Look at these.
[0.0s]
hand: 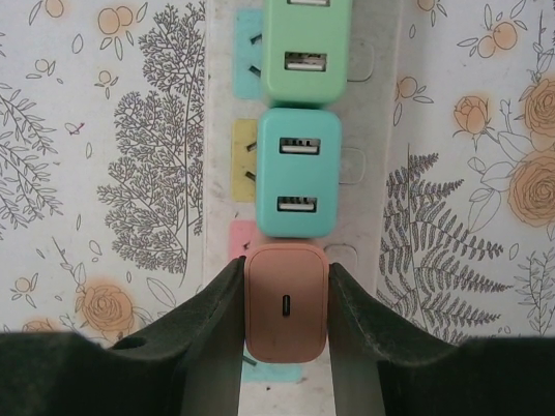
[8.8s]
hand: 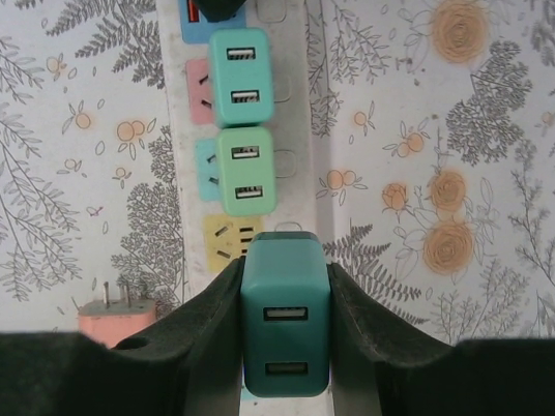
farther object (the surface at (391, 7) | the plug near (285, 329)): The surface at (391, 7).
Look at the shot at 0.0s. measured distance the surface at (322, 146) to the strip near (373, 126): 0.052 m.
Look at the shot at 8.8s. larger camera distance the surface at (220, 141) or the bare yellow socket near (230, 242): The bare yellow socket near (230, 242).
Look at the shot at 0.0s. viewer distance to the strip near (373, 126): 0.165 m.
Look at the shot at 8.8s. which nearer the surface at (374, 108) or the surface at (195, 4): The surface at (195, 4).
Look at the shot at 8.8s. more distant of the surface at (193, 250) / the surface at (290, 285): The surface at (193, 250).
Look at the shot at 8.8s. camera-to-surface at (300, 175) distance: 0.235 m.
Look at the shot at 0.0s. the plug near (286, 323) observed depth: 0.133 m.
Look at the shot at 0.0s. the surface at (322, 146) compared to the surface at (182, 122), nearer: The surface at (322, 146).
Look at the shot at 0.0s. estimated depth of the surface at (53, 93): 0.195 m.
